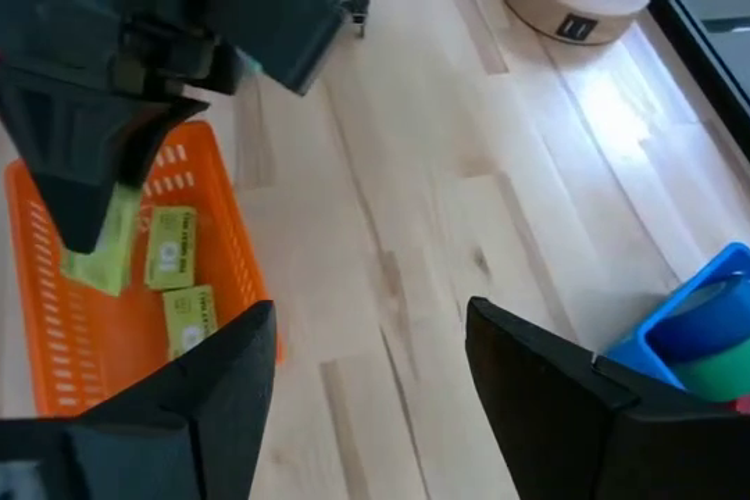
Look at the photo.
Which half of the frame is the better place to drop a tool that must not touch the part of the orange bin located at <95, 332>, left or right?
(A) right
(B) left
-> A
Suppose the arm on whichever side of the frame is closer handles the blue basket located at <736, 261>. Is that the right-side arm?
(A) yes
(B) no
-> A
